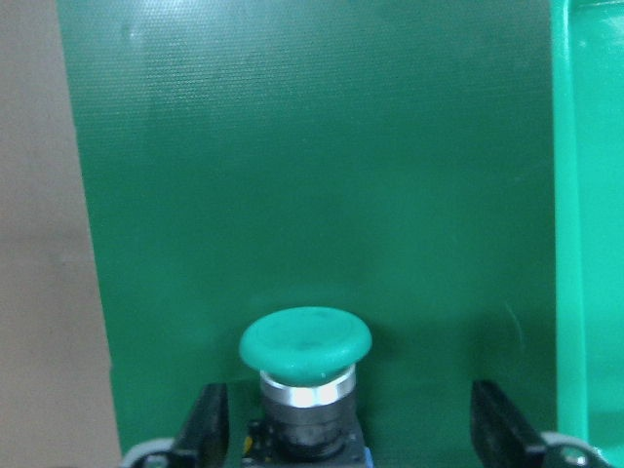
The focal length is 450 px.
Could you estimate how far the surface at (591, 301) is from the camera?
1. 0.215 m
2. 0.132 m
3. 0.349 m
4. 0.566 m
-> 1. 0.215 m
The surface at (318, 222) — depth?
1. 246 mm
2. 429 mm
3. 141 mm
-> 3. 141 mm
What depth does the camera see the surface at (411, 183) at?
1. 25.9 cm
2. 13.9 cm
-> 2. 13.9 cm
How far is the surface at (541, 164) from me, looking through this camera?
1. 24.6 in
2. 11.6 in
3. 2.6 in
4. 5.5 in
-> 4. 5.5 in
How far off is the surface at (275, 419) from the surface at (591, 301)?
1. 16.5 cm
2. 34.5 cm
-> 1. 16.5 cm
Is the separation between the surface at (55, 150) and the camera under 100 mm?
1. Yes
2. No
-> 2. No
